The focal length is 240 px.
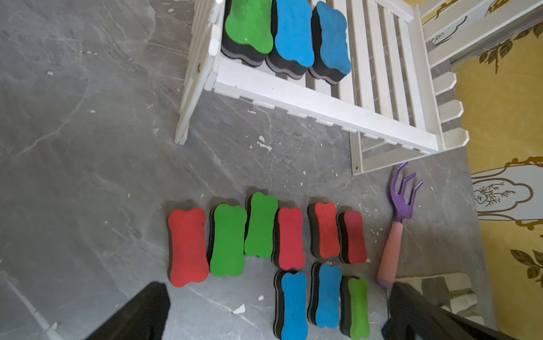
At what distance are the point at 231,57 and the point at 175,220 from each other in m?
0.161

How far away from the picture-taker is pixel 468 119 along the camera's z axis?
70.2cm

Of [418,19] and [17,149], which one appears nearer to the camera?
[17,149]

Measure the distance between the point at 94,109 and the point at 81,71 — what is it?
0.135ft

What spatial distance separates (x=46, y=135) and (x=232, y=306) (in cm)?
25.1

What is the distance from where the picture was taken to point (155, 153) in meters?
0.271

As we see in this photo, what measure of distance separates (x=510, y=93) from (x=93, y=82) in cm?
92.7

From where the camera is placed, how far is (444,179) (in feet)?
1.777

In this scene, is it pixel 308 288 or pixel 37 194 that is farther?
pixel 308 288

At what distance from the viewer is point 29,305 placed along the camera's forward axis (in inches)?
8.00

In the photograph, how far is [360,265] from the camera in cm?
37.5

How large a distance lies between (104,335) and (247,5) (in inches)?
7.87

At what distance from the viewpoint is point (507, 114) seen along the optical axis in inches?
24.54

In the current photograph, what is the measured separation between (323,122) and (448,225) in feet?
1.546

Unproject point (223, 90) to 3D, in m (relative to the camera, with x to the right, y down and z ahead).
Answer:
(-0.036, -0.056, 0.175)

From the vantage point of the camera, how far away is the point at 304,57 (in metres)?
0.198

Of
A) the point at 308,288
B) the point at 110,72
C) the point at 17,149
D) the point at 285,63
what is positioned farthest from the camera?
the point at 308,288

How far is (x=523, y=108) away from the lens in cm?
59.8

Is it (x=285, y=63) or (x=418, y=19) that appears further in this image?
(x=418, y=19)

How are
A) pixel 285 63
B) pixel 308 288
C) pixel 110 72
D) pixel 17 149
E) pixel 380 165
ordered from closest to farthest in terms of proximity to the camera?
pixel 285 63 → pixel 17 149 → pixel 110 72 → pixel 308 288 → pixel 380 165

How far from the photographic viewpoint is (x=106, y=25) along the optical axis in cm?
27.3

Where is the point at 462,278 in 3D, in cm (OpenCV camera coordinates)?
(38.7, 20.5, 47.8)

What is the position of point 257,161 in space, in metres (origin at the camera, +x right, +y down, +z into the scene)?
(-0.019, -0.011, 0.329)
